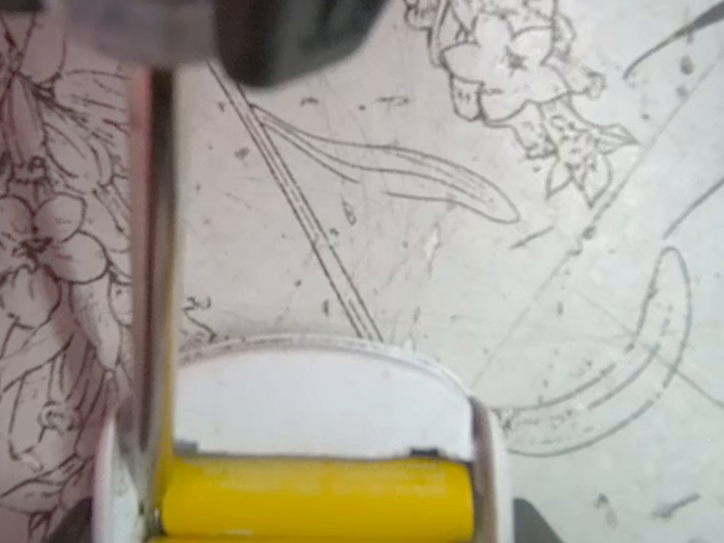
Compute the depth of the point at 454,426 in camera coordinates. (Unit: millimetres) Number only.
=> 92
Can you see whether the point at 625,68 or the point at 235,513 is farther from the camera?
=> point at 625,68
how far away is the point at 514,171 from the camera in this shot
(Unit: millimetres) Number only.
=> 108
